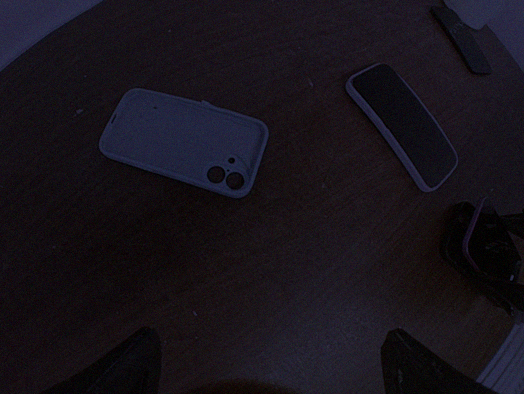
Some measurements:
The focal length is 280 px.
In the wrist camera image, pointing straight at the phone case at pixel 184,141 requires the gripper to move up.
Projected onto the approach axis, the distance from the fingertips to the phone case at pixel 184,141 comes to 17.7 cm.
